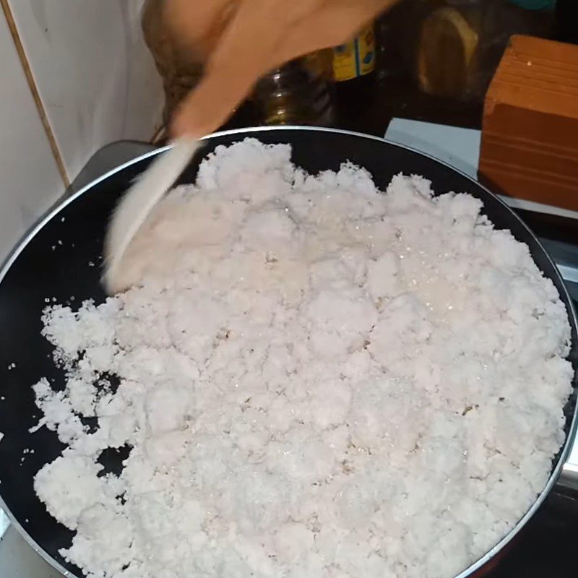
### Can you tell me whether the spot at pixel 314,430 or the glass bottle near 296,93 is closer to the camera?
the spot at pixel 314,430

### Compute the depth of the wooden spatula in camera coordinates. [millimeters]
858 mm

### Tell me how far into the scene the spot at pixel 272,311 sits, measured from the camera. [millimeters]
836 mm

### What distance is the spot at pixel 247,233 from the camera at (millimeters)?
857 mm

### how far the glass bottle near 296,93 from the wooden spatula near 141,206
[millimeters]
175 mm

